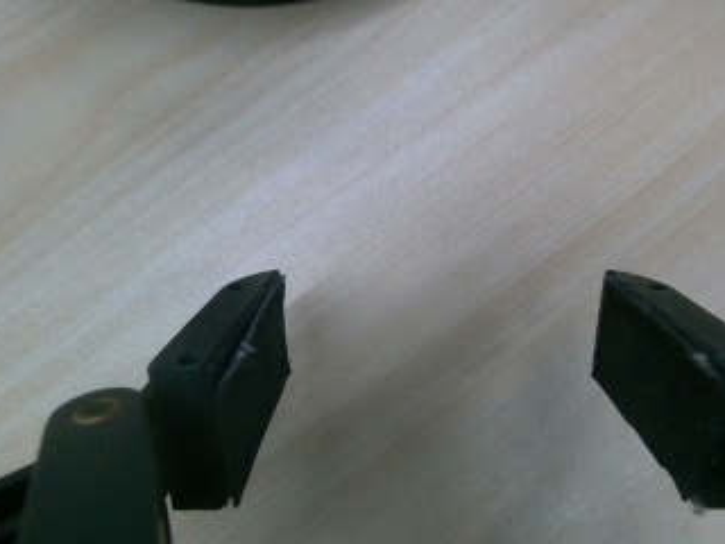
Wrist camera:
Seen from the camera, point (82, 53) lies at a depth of 12.6 centimetres.
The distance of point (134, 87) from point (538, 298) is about 11.4 centimetres.
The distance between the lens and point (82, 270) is 12.2 centimetres.
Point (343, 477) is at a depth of 12.0 centimetres.
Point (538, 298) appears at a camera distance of 12.4 centimetres.
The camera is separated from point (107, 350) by 12.1 centimetres.
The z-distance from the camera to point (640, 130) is 12.7 centimetres.
